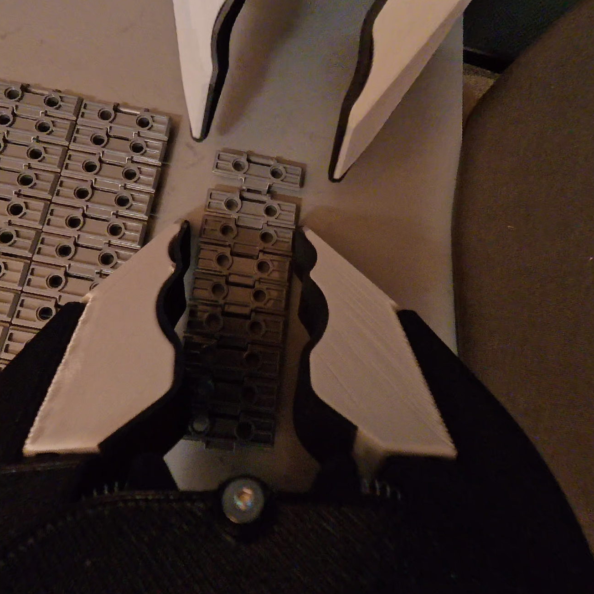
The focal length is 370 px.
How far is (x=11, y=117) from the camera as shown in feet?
0.424

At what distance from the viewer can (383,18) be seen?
101mm

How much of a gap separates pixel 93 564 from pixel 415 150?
18.4cm

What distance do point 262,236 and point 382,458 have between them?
0.334 feet

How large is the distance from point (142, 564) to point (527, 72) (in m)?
0.224

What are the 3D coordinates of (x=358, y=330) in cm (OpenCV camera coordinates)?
(1.4, 0.7, 9.0)

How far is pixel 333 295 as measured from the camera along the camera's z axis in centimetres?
10.1

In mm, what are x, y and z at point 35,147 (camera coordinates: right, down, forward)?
(-105, -60, 130)

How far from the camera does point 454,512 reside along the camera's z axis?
6.1 centimetres

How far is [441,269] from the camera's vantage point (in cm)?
16.9

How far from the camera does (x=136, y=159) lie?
0.140 meters

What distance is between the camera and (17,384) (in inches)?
2.65

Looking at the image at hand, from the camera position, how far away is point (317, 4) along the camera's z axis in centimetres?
17.7

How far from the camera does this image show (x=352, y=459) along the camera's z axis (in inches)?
2.54

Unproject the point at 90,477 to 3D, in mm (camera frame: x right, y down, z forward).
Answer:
(-33, 29, 58)
